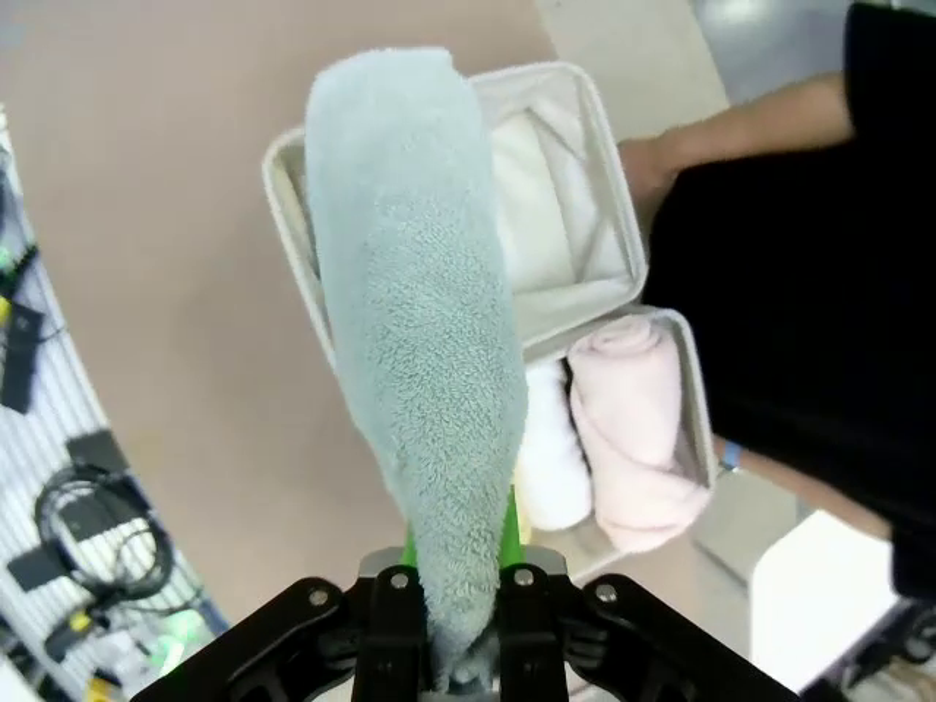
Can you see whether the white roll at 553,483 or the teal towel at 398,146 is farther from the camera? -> white roll
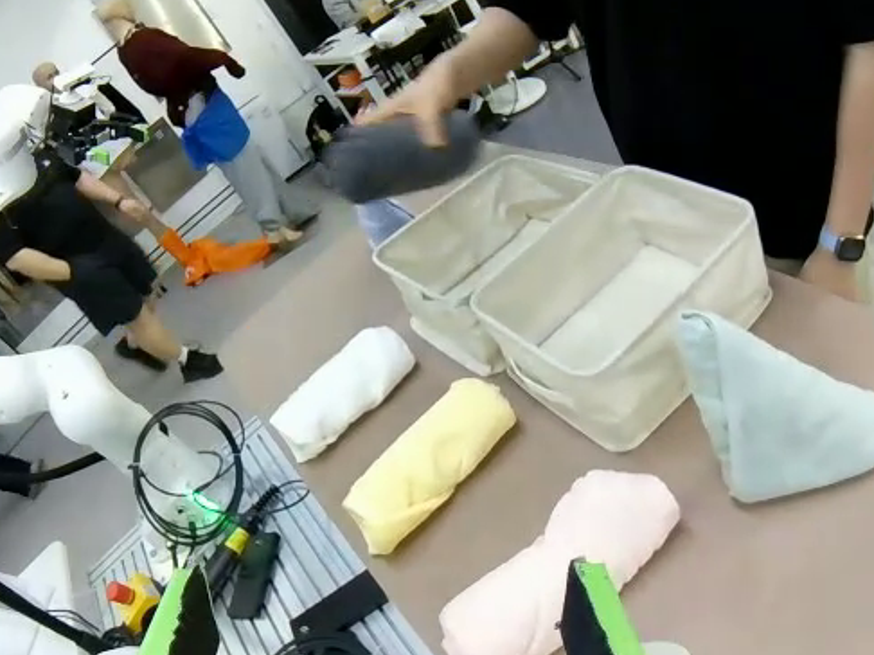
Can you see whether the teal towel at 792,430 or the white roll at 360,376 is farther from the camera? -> white roll
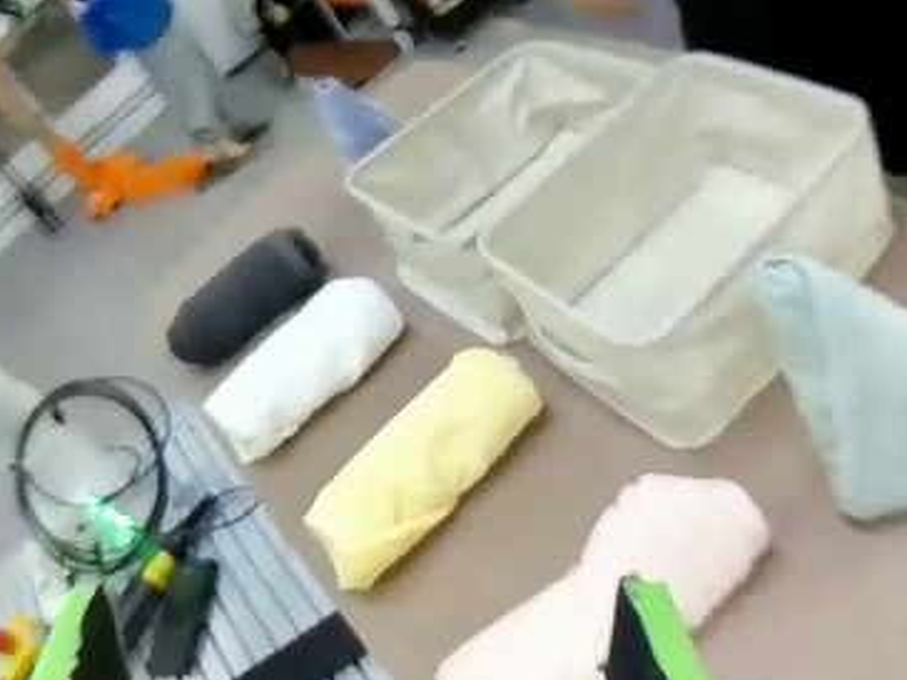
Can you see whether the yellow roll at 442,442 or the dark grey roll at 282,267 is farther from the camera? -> dark grey roll
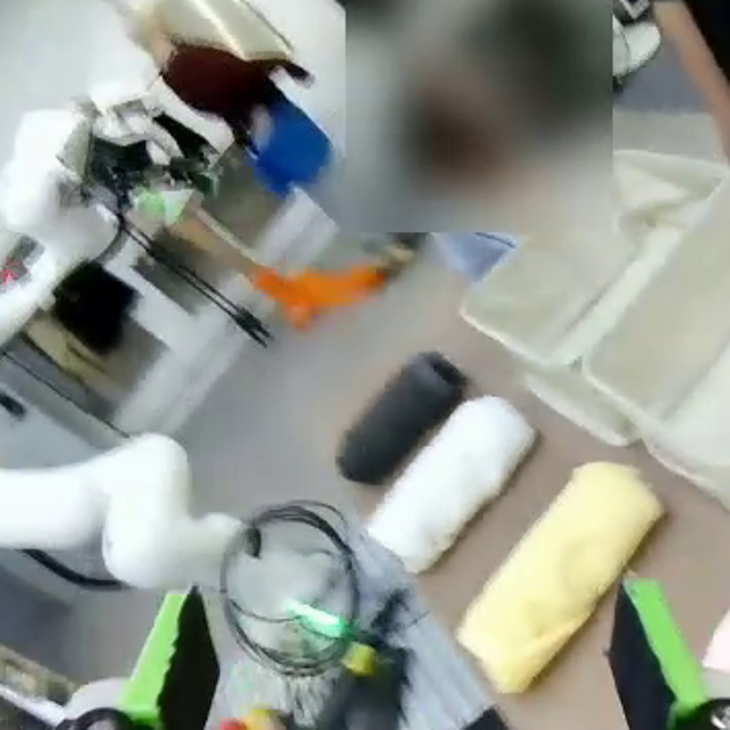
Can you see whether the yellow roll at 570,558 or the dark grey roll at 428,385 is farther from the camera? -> dark grey roll
